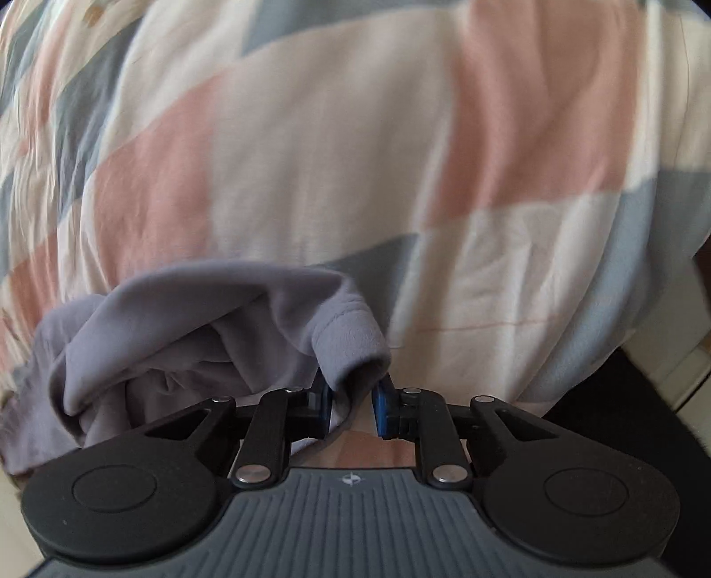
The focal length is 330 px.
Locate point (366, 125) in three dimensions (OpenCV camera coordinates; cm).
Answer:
(0.7, -7.6, 13.0)

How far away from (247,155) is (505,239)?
4.84 inches

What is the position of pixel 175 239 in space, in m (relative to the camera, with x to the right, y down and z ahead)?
(-0.095, -0.034, 0.162)

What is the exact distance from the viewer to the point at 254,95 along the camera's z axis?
131mm

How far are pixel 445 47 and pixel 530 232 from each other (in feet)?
0.300

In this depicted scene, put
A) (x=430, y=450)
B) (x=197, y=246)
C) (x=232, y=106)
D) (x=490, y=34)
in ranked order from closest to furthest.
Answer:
(x=430, y=450) < (x=490, y=34) < (x=232, y=106) < (x=197, y=246)

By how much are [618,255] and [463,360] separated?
0.096 meters

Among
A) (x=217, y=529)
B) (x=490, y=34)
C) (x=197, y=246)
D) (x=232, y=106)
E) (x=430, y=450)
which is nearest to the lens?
(x=217, y=529)

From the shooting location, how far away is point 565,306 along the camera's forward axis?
0.443 ft

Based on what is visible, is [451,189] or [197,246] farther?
[197,246]

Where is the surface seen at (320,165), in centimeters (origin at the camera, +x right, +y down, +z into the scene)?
(-1.3, -6.1, 13.9)

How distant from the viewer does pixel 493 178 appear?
0.130 meters

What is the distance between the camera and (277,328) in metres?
0.137

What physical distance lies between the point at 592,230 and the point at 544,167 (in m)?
0.037

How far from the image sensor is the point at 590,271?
0.129 m

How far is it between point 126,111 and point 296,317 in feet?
0.581

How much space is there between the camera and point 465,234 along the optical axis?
13.4 cm

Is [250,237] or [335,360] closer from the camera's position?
[335,360]

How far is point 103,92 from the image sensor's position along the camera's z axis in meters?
0.152

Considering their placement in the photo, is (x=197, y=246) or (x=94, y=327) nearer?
(x=94, y=327)

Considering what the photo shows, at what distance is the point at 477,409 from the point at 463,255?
0.071 metres

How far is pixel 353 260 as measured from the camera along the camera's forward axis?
5.92 inches

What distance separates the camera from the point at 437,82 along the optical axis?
119 millimetres
